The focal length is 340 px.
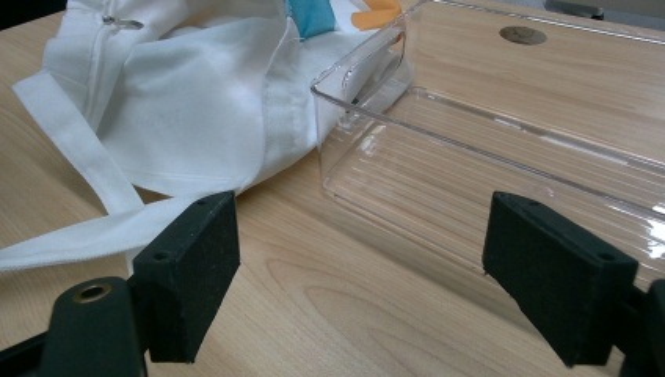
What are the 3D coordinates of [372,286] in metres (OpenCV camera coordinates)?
(0.022, 0.053, 0.183)

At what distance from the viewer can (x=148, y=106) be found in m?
0.27

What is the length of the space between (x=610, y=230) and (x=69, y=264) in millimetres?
270

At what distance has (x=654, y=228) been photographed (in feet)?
0.40

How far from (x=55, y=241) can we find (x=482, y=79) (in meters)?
0.35

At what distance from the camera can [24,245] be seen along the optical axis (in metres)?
0.18

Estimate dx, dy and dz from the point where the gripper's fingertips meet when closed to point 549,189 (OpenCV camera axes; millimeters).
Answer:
(77, -6, 21)

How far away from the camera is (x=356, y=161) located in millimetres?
244

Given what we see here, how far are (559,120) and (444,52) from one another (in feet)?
0.45

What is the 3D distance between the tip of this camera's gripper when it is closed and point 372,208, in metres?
0.11

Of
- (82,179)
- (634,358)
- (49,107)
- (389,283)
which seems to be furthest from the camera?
(82,179)

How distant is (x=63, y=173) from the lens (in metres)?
0.25

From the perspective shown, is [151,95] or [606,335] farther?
[151,95]

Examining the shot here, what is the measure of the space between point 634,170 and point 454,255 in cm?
15.6

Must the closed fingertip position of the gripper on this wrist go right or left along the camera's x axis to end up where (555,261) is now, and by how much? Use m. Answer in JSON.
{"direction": "right", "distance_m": 0.040}

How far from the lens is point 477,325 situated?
16.8cm

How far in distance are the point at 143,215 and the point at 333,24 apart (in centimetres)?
16.5

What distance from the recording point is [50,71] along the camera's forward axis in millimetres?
237

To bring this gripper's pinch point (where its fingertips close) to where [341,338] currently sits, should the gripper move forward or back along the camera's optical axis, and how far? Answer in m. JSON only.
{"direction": "forward", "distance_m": 0.053}

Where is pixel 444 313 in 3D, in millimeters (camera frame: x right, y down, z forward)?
(57, 63, 172)

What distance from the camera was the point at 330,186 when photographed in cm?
22.8

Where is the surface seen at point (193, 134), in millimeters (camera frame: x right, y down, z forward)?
(-101, -39, 249)

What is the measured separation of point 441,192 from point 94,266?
8.53 inches

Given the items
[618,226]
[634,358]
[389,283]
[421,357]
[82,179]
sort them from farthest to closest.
[82,179]
[389,283]
[421,357]
[618,226]
[634,358]

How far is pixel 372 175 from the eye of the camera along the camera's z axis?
9.38 inches

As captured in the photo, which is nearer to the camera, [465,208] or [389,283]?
[389,283]

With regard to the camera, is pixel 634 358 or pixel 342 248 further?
pixel 342 248
